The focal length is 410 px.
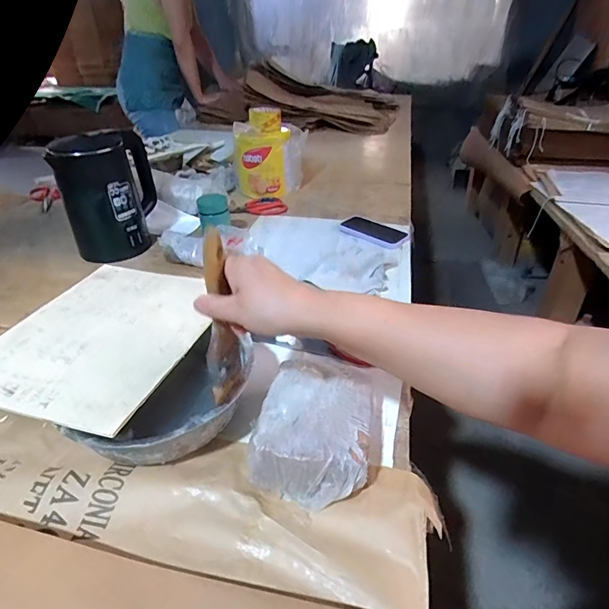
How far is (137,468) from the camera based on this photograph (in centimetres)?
42.7

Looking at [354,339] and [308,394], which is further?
[308,394]

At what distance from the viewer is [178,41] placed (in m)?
2.01

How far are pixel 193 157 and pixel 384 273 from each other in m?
0.95

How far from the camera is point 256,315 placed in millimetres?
342

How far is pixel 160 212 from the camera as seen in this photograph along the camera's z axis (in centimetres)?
100.9

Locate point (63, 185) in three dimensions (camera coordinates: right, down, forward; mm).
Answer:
(-462, -229, 785)

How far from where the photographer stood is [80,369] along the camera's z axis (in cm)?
45.1

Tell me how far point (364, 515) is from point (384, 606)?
73 millimetres

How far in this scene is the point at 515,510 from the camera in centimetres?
105.2

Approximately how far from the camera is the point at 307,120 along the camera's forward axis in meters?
1.98

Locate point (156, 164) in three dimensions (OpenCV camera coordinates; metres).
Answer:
(-0.446, -0.424, 1.234)

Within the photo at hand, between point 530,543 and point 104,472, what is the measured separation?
3.478ft

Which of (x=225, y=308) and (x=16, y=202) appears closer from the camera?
(x=225, y=308)

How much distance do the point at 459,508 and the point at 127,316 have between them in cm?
98.6

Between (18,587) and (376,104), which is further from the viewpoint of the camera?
(376,104)

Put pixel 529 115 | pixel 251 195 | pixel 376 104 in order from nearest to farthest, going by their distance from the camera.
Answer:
pixel 251 195, pixel 529 115, pixel 376 104

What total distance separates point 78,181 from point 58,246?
0.18 m

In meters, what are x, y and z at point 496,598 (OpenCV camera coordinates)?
(0.442, 0.675, 0.938)

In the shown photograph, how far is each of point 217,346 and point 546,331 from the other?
27.9 centimetres

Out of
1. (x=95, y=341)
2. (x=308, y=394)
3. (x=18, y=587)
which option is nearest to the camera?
(x=18, y=587)

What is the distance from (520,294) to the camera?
201.4 centimetres

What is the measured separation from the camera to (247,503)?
39.8 cm
